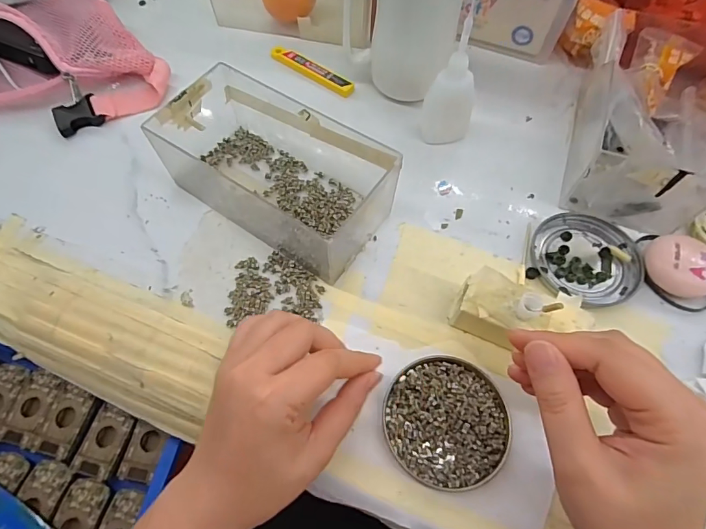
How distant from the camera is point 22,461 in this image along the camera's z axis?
51.9 cm

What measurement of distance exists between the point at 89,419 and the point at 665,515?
0.591 m

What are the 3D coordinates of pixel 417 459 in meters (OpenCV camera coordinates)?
(0.040, 0.121, 0.275)

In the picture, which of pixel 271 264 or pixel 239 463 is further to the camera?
pixel 271 264

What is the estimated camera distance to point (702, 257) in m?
0.324

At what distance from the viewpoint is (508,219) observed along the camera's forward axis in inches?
14.38

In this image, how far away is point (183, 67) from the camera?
1.434 feet

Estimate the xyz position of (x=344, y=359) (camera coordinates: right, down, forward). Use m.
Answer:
(-0.005, 0.053, 0.246)

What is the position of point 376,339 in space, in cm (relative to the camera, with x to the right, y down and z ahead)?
(1.7, 5.4, 31.5)

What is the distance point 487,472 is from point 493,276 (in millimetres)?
122

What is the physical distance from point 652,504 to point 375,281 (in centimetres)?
20.3

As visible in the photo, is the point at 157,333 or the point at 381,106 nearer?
the point at 157,333

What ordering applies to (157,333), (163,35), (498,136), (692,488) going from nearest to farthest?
(692,488) → (157,333) → (498,136) → (163,35)

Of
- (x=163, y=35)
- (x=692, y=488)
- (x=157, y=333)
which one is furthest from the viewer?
(x=163, y=35)

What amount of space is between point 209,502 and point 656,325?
31.9 centimetres

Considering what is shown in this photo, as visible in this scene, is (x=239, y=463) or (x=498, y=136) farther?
(x=498, y=136)

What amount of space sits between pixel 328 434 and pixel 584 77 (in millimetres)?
423

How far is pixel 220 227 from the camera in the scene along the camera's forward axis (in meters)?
0.357

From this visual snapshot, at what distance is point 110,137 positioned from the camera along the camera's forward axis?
405mm

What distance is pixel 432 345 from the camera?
31.3cm

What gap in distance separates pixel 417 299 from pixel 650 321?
6.62 inches

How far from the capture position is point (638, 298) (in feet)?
1.090

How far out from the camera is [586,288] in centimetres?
33.6
